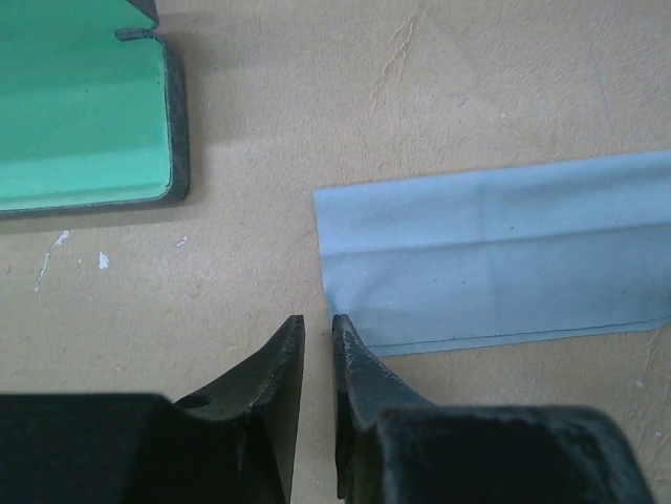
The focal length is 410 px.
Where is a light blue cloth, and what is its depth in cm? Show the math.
Pixel: (472, 259)
Endpoints: (491, 171), (510, 343)
Size in pixels = sqrt((510 - 491)^2 + (343 - 171)^2) = 173 px
Physical size: about 6.8 cm
Depth = focal length * physical size / size in pixels = 410 * 6.8 / 173 = 16.1 cm
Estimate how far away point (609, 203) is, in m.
0.16
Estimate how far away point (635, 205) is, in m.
0.16
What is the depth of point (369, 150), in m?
0.17
